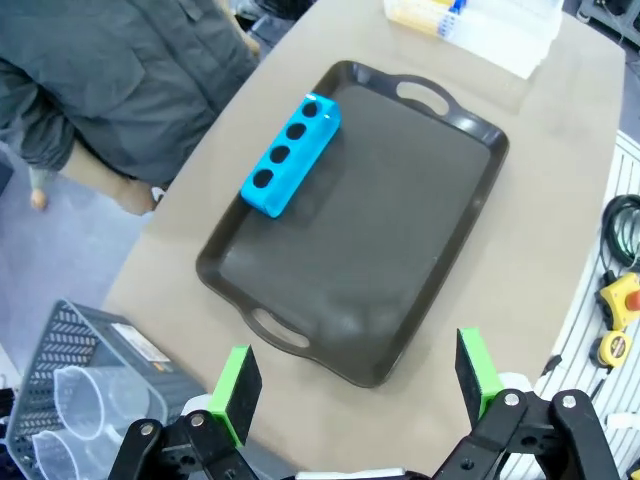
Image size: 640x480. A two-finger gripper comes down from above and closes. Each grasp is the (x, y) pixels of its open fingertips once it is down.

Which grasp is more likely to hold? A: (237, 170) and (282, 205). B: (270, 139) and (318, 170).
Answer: B

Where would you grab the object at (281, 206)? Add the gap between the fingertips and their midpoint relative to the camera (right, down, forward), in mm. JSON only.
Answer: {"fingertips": [[278, 128], [323, 162]], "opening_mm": 86, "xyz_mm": [-30, -136, 479]}

